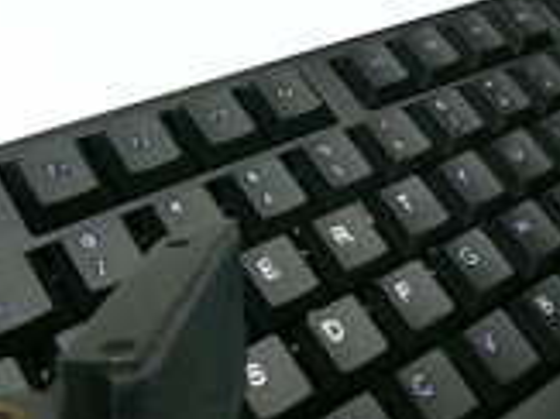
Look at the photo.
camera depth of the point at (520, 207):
7 inches
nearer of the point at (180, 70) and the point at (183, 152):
the point at (183, 152)
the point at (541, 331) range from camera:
6 inches
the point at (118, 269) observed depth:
6 inches
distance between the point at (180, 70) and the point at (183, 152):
2 inches
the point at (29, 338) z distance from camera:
6 inches
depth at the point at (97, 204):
6 inches
